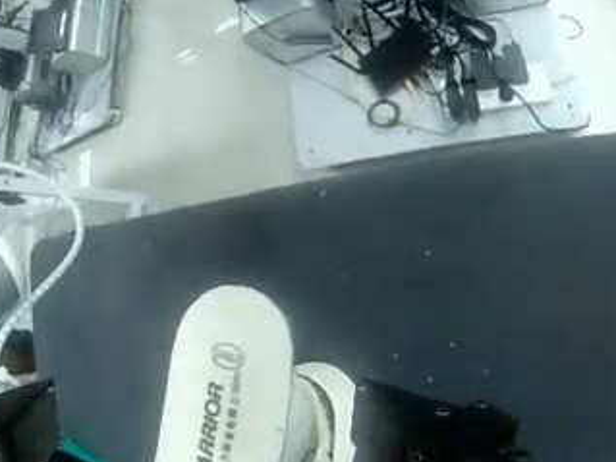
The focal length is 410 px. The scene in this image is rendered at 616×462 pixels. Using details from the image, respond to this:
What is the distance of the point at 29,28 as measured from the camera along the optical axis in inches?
54.35

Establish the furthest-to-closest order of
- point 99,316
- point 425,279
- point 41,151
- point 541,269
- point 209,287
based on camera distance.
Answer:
point 41,151 > point 99,316 > point 209,287 > point 425,279 > point 541,269

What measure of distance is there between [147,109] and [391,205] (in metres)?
1.544

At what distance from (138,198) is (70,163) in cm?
73.6

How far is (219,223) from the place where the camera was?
0.385 m

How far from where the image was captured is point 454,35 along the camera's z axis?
0.874 metres

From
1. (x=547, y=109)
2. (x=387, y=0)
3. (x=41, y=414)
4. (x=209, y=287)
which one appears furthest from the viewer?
(x=387, y=0)

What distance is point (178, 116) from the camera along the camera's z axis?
146.8 centimetres

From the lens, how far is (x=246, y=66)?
1.314 m

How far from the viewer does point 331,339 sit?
1.043ft

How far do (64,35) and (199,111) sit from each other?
2.712 ft

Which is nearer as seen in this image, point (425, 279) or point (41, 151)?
point (425, 279)

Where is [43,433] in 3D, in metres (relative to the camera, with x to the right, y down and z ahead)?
(-0.065, 0.053, 0.079)

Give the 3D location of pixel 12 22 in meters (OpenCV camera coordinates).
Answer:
(-2.397, -1.886, 2.495)

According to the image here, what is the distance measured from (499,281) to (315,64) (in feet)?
3.162

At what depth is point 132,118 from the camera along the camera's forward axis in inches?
63.91

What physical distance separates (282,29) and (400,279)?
2.738ft

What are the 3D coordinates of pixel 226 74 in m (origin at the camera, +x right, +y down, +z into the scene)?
(-0.266, -0.558, 1.357)

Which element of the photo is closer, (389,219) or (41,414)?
(41,414)

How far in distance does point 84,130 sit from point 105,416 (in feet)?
5.344

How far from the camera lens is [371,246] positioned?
30.7 centimetres

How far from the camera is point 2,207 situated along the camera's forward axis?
1.060m

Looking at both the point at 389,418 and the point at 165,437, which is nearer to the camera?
the point at 389,418
